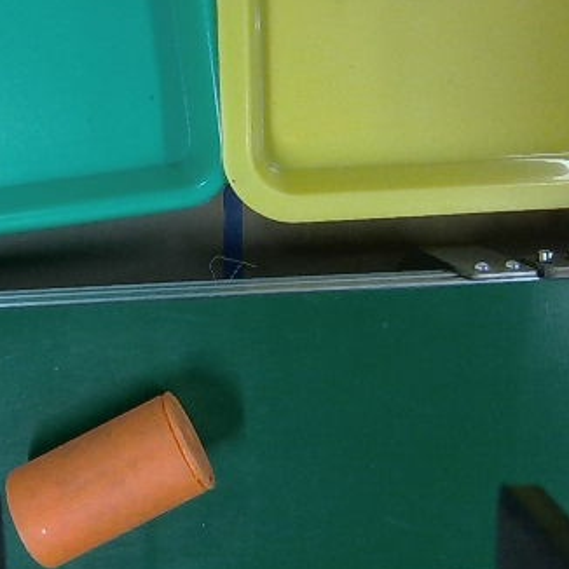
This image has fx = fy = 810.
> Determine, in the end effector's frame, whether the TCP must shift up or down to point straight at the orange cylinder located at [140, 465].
down
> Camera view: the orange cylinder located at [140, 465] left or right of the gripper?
left
